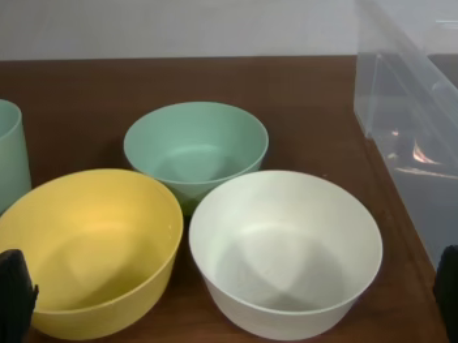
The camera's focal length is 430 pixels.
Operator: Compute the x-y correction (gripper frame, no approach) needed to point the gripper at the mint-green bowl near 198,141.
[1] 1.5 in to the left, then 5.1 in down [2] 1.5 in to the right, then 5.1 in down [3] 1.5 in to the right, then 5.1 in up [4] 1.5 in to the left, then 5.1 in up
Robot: [1]
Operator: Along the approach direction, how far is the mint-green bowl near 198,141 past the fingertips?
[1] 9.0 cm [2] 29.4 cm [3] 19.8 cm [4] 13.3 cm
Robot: [2]
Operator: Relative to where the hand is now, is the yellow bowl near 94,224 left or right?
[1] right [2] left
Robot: [2]
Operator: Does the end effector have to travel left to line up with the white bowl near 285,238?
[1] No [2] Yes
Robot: [1]
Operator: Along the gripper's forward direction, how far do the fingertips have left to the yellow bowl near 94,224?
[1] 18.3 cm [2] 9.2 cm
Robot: [1]
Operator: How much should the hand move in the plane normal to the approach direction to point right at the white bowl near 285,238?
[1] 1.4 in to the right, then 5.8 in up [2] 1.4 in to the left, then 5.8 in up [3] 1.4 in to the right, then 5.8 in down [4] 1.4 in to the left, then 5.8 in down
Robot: [3]
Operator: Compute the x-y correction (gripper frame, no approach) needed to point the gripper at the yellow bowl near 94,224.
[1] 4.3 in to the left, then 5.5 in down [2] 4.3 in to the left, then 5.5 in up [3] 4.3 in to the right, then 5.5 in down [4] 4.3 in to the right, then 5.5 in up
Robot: [1]
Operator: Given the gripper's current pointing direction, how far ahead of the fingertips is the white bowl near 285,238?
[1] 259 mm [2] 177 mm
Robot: [2]
